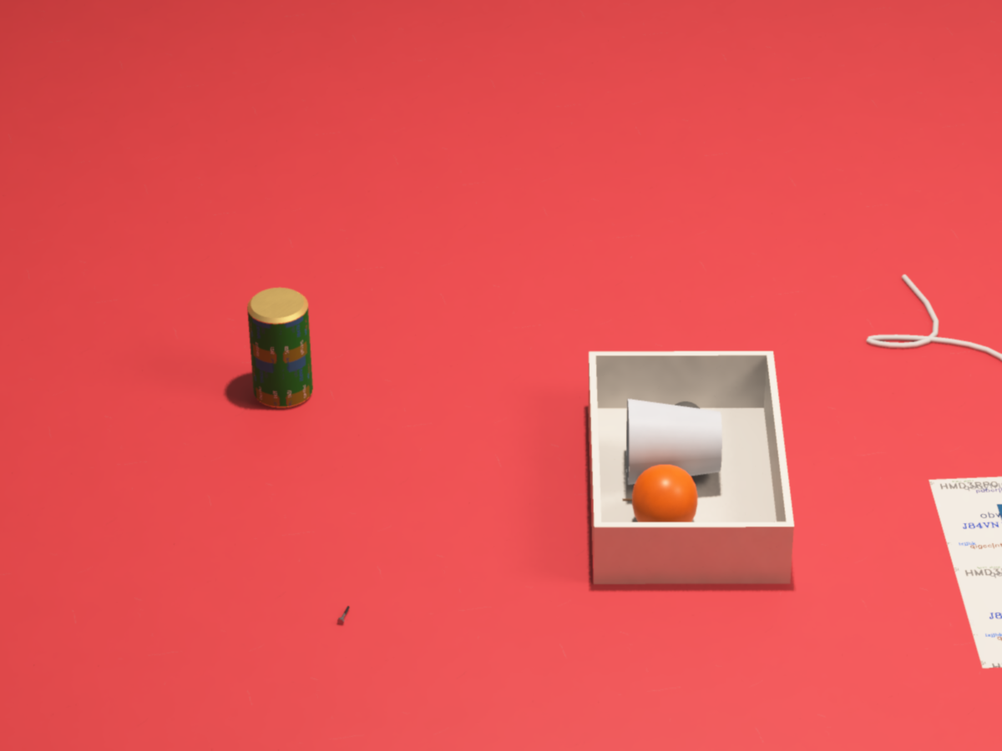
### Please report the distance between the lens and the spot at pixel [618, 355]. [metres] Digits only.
3.07

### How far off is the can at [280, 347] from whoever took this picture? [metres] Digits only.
3.07

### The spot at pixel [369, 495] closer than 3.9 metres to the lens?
yep

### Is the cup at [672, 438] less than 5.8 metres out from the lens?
yep

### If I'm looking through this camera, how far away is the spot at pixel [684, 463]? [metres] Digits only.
2.96

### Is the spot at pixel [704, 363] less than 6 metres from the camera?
yep

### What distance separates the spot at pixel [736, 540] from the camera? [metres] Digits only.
2.84

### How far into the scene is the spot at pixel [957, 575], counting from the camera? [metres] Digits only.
2.88

